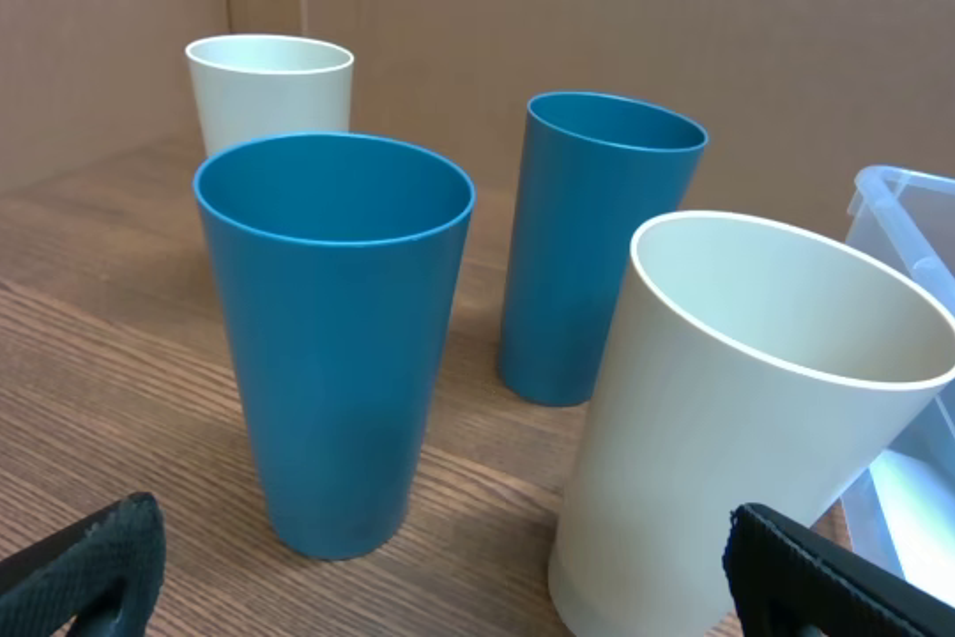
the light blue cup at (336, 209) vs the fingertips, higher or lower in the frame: higher
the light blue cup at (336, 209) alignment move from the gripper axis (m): left 0.047, then up 0.009
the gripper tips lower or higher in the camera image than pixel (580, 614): higher
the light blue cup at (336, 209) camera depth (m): 0.236
